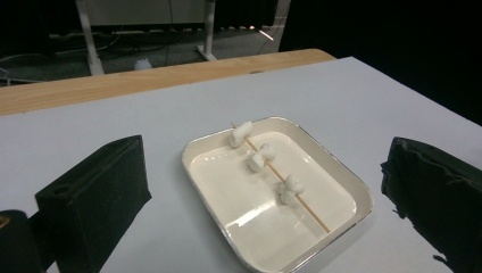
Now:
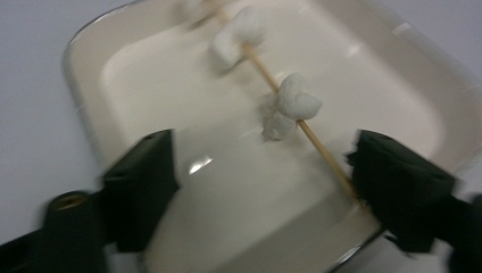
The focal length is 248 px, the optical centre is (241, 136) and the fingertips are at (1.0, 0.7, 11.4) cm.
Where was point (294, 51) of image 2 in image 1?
[288, 163]
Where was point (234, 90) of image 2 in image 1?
[260, 180]
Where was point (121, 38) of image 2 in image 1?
[199, 150]
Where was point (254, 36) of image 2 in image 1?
[271, 157]
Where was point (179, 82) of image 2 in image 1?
[230, 175]
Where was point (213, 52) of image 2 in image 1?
[251, 162]
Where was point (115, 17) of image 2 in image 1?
[203, 140]
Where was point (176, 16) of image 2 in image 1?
[225, 142]
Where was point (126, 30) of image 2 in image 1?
[203, 146]
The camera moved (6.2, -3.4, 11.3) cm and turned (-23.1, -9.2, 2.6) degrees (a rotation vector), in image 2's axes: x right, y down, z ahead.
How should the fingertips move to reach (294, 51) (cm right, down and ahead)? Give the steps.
In image 1: (288, 163)
Lens distortion: small
With the camera's turn undone = (288, 163) rotated by (23.1, 9.2, -2.6) degrees = (333, 56)
Disparity in x = 333 - 294 = 39 px
Pixels from centre = 333 - 241 = 92 px
Depth = (focal length × move right - pixels from centre × move ahead) / disparity = (248 × 6.2 - 92 × 11.3) / 39 = (1537.6 - 1039.6) / 39 = 498 / 39 = 12.8 cm
Right of the camera = (x - centre x) × depth / focal length = (294 - 241) × 12.8 / 248 = 2.7 cm
Down from the camera = (y - centre y) × depth / focal length = (51 - 136) × 12.8 / 248 = -4.4 cm
Offset = (right, down, depth) - fingertips = (2.7, -4.4, 12.8) - (1.0, 0.7, 11.4) = (1.7, -5.1, 1.4) cm
Would closing now pinch that exact spot? no
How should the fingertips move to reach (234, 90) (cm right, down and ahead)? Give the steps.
In image 1: (260, 180)
Lens distortion: small
With the camera's turn undone = (260, 180) rotated by (23.1, 9.2, -2.6) degrees = (302, 76)
Disparity in x = 302 - 234 = 68 px
Pixels from centre = 302 - 241 = 61 px
Depth = (focal length × move right - pixels from centre × move ahead) / disparity = (248 × 6.2 - 61 × 11.3) / 68 = (1537.6 - 689.3) / 68 = 848.3 / 68 = 12.5 cm
Right of the camera = (x - centre x) × depth / focal length = (234 - 241) × 12.5 / 248 = -0.4 cm
Down from the camera = (y - centre y) × depth / focal length = (90 - 136) × 12.5 / 248 = -2.3 cm
Offset = (right, down, depth) - fingertips = (-0.4, -2.3, 12.5) - (1.0, 0.7, 11.4) = (-1.4, -3.0, 1.1) cm
Would closing now pinch that exact spot? no
